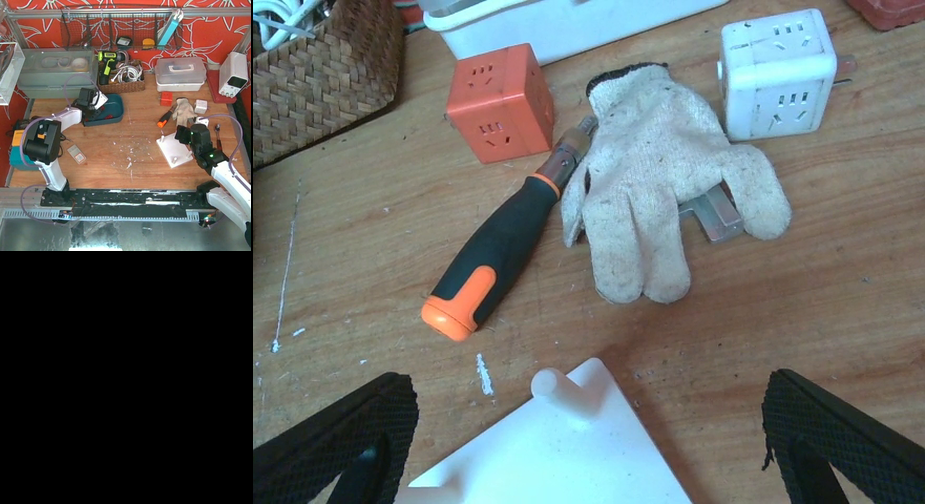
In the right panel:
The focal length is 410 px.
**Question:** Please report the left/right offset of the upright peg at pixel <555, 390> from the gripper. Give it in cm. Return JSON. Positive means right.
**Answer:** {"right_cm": -1.3}

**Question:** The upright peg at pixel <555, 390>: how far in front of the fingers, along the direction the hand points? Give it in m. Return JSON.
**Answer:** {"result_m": 0.042}

